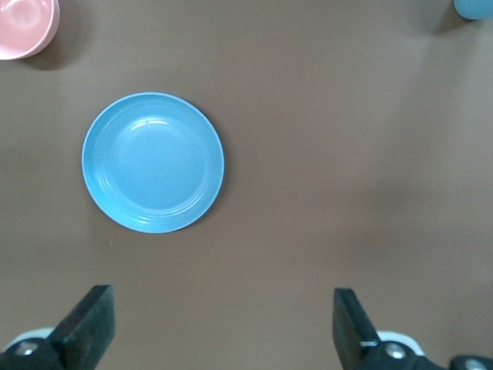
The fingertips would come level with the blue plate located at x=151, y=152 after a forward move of 14.9 in.
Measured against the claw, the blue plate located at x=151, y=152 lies left.
